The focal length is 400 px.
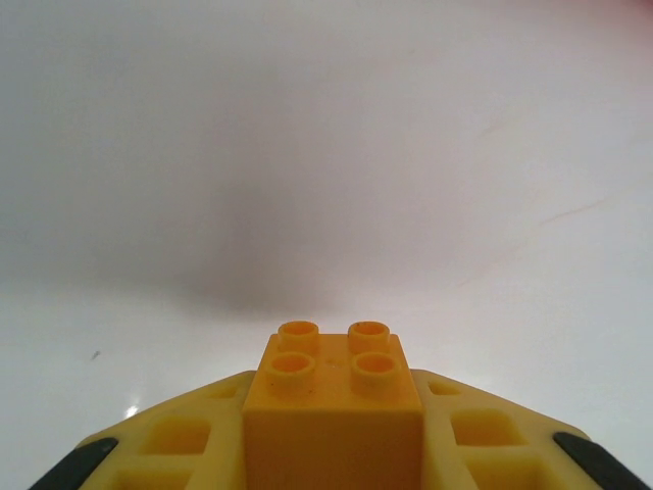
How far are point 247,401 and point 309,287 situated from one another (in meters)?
0.09

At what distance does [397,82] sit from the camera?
15.1 centimetres

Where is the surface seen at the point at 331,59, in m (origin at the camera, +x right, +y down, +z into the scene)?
(0.001, -0.067, 0.145)

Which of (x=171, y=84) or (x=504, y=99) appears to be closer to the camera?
(x=171, y=84)

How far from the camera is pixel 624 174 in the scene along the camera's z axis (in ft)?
0.56

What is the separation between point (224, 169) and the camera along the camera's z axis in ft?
0.47

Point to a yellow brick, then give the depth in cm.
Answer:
[333,393], 7.2 cm

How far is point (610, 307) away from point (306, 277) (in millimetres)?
137

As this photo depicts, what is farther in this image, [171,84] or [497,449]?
[171,84]

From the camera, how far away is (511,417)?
0.07m

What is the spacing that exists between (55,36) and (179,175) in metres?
0.06

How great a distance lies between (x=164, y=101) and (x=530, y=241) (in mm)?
151

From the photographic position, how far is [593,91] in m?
0.17

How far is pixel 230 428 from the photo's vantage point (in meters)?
0.07

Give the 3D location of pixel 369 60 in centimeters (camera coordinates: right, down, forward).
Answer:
(1.6, -6.8, 14.8)

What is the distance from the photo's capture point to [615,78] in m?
0.17

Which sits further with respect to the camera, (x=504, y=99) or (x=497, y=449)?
(x=504, y=99)

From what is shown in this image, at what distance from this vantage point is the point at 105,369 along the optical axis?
0.461 feet
